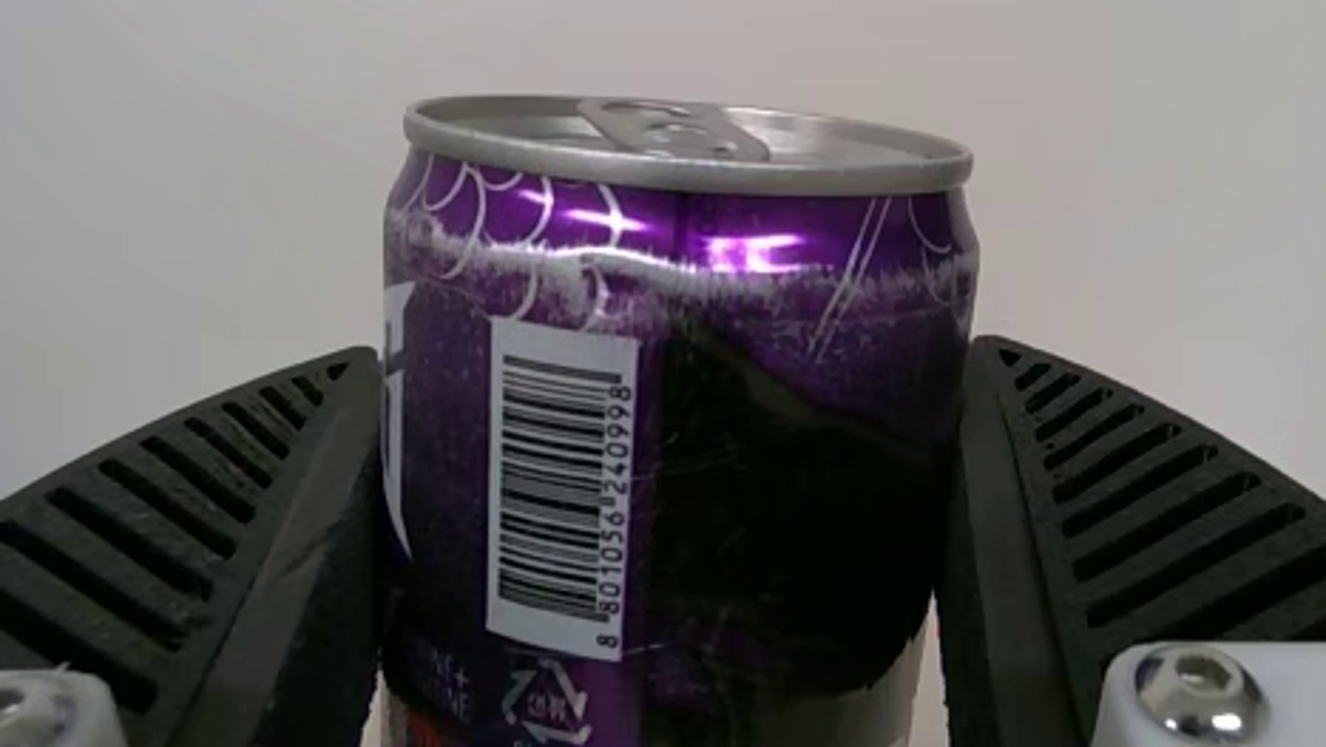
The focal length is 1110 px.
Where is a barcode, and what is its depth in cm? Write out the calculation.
Pixel: (560, 396)
Endpoints: (490, 488), (629, 494)
Size in the image = √((629 - 490)² + (494 - 488)²) = 139 px
Actual size ≈ 1.2 cm
Depth = focal length × actual size / size in the image = 1110 × 1.2 / 139 = 9.6 cm
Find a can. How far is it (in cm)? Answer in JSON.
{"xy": [680, 322], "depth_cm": 8.5}
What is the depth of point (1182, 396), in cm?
34.3
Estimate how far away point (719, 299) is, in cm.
8.6
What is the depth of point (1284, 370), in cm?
34.3
